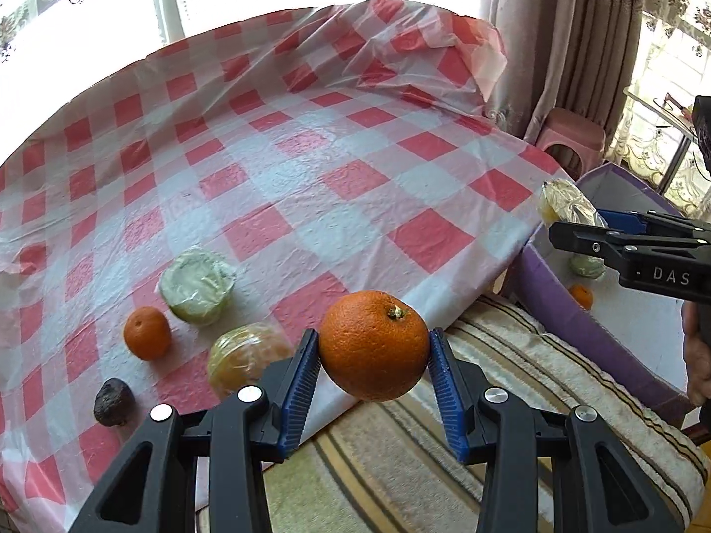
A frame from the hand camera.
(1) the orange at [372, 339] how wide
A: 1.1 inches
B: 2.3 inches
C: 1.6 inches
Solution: C
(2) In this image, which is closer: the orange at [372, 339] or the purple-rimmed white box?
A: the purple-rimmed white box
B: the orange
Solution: B
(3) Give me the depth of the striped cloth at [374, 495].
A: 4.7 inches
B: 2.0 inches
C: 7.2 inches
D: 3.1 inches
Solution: A
